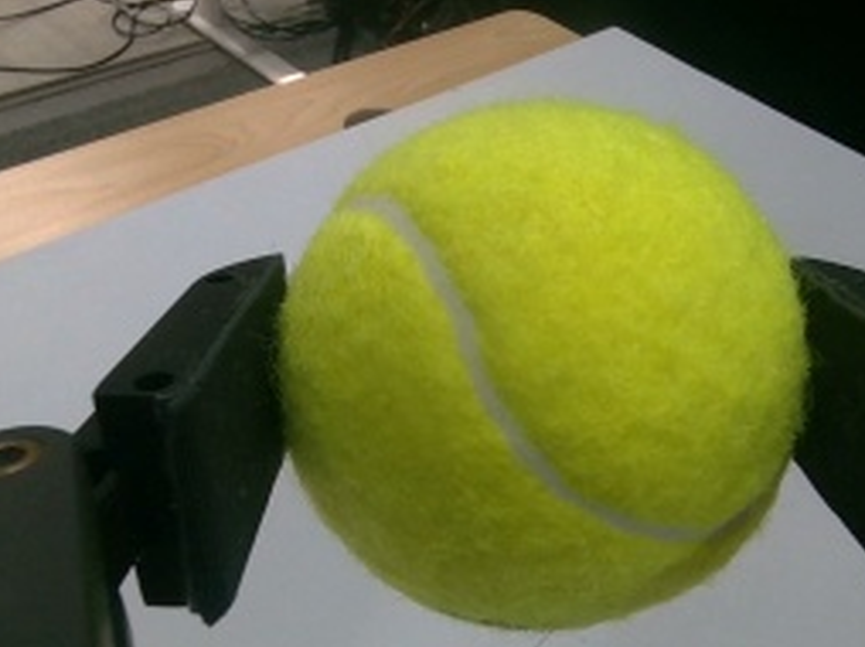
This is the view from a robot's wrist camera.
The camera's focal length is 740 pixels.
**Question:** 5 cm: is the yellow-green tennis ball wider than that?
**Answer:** yes

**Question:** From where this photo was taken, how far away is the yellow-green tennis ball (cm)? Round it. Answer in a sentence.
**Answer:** The yellow-green tennis ball sits about 8 cm away.

